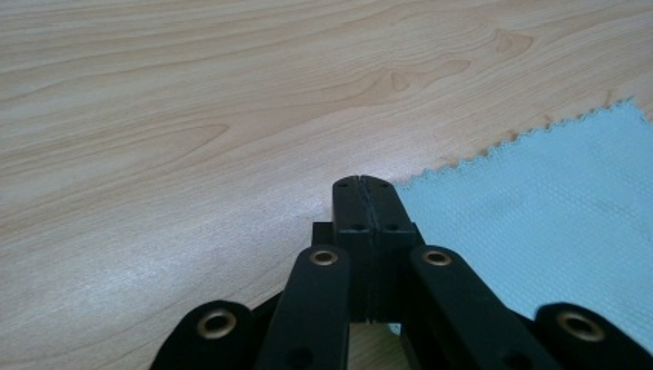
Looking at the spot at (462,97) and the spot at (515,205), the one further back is the spot at (462,97).
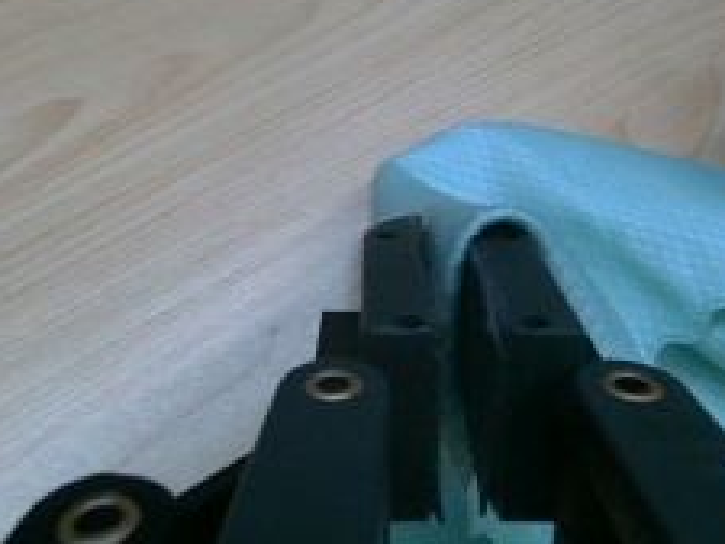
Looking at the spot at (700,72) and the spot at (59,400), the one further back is the spot at (700,72).
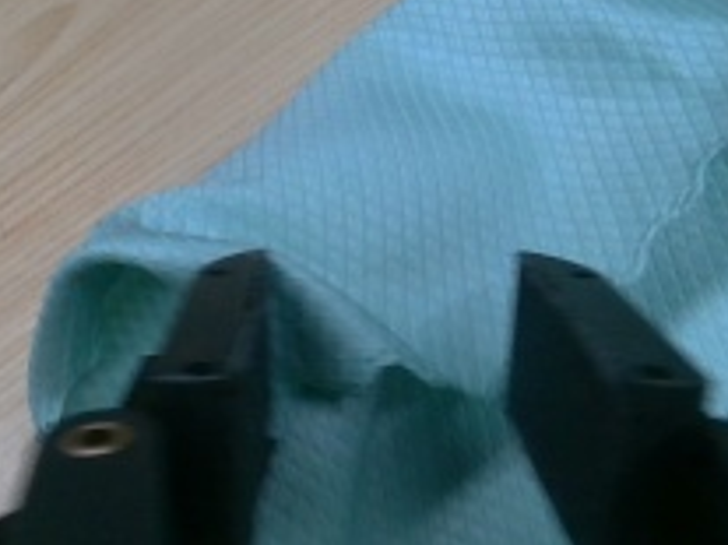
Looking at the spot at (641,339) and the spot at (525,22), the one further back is the spot at (525,22).
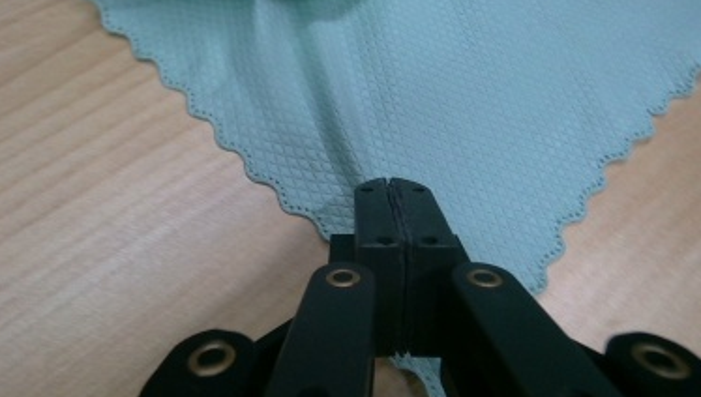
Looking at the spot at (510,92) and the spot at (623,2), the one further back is the spot at (623,2).
